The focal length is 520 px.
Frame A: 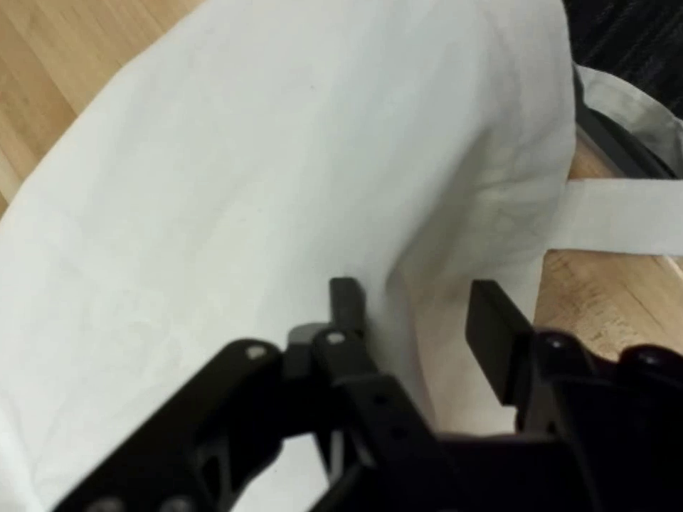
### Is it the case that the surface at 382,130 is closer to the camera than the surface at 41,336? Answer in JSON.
{"value": true}

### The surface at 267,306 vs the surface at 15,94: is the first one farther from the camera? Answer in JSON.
{"value": false}

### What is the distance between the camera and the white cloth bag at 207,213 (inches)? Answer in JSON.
{"value_in": 9.2}

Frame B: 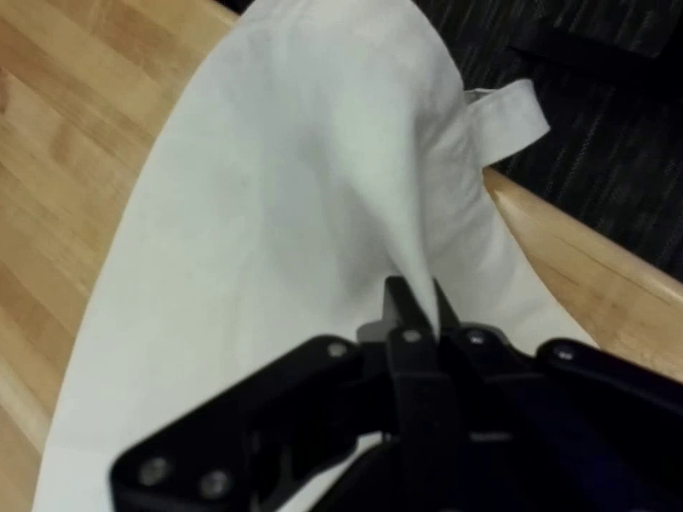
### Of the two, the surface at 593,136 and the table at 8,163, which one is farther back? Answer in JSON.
{"value": "surface at 593,136"}

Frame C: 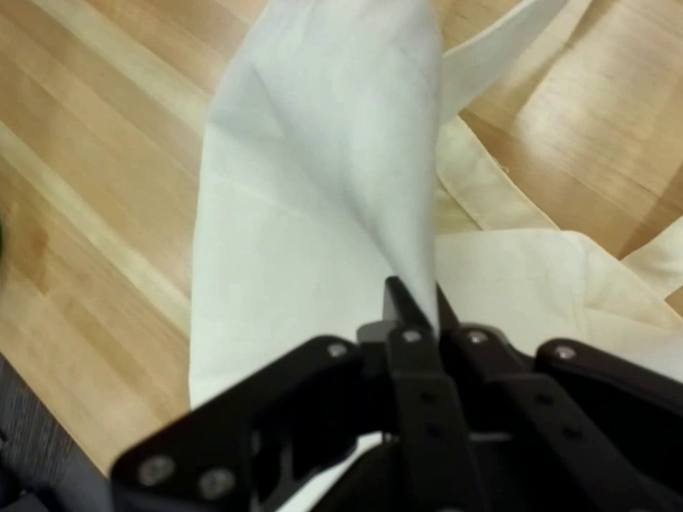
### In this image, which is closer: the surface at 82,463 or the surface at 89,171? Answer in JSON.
{"value": "surface at 89,171"}

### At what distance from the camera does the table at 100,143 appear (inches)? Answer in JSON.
{"value_in": 15.6}

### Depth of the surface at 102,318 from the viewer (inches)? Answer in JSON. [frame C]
{"value_in": 16.7}

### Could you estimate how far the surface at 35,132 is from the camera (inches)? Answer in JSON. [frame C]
{"value_in": 16.7}

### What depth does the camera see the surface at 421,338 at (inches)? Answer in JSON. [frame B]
{"value_in": 5.0}

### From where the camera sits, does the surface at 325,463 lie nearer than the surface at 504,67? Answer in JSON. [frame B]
{"value": true}

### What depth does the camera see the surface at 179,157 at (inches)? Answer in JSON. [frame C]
{"value_in": 14.3}

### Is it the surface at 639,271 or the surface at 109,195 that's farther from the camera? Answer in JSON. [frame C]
{"value": "surface at 109,195"}

